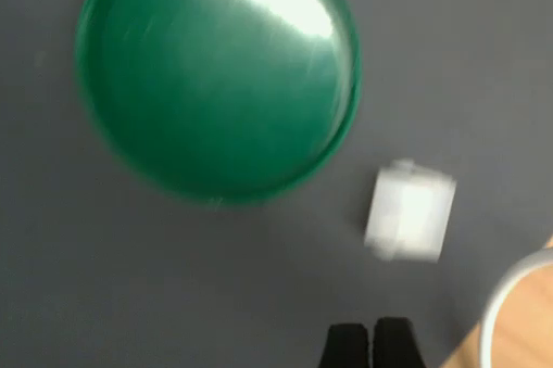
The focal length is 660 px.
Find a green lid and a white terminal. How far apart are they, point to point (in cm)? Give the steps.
Green lid: at (216, 61), depth ≈ 21.1 cm
White terminal: at (411, 211), depth ≈ 20.6 cm
Gap across the image ≈ 7.8 cm
Depth gap = 21.1 − 20.6 = 0.5 cm
Distance = √(gap across the image² + depth gap²) = √(7.8² + 0.5²) = 7.8 cm
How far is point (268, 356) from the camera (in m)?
0.230
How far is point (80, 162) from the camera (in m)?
0.222
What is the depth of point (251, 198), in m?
0.212
